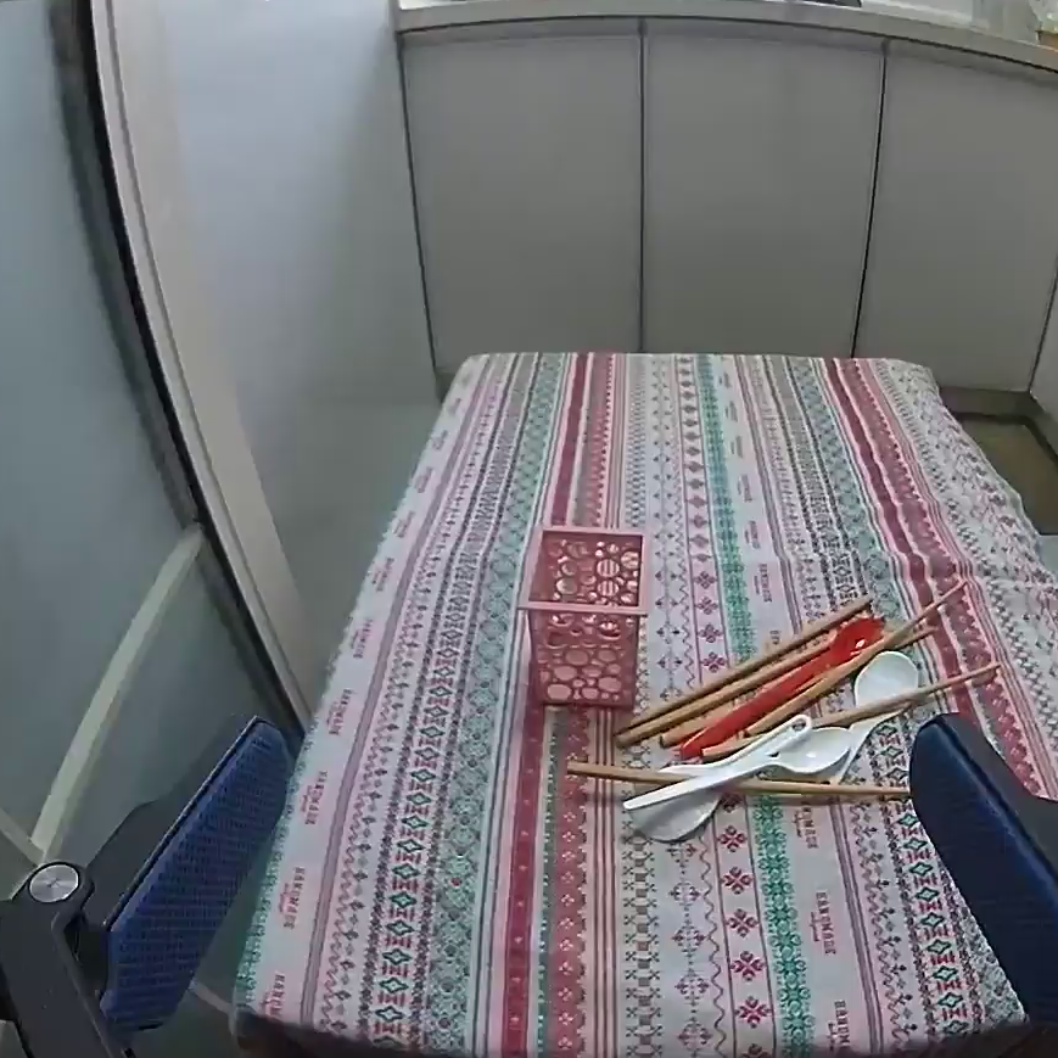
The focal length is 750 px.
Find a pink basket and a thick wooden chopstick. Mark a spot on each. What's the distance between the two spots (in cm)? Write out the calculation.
Pink basket: at (581, 660), depth ≈ 47.8 cm
Thick wooden chopstick: at (750, 676), depth ≈ 52.5 cm
Difference in the image plane ≈ 12.3 cm
Depth difference = 52.5 - 47.8 = 4.7 cm
Total distance = sqrt(difference in the image plane^2 + depth difference^2) = sqrt(12.3^2 + 4.7^2) = 13.2 cm
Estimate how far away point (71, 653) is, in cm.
32.7
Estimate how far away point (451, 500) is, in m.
0.704
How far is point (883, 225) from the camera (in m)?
1.200
